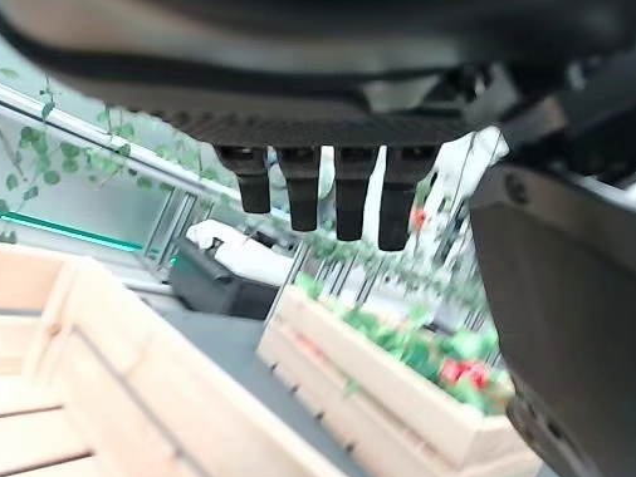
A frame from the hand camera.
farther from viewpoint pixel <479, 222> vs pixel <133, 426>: Pixel <133, 426>
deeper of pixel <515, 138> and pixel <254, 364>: Pixel <254, 364>
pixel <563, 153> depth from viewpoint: 66 mm
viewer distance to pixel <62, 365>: 356 mm
